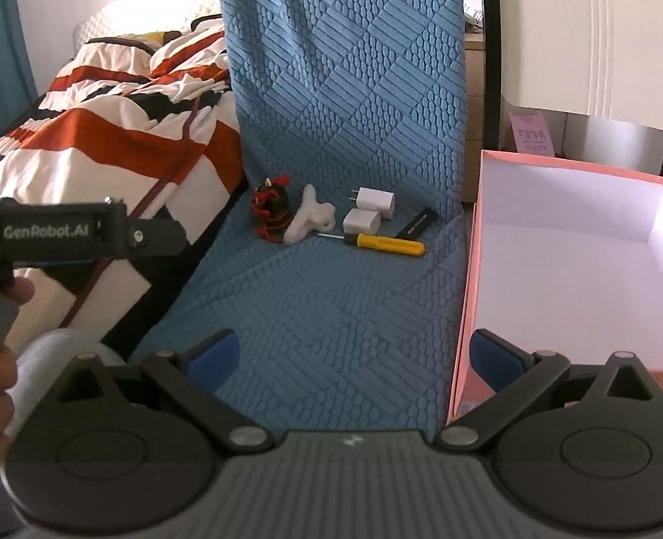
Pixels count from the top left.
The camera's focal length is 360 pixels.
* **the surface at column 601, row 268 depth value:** 39.0 centimetres
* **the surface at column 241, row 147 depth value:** 58.0 centimetres
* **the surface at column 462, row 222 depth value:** 50.8 centimetres
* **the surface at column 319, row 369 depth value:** 36.7 centimetres
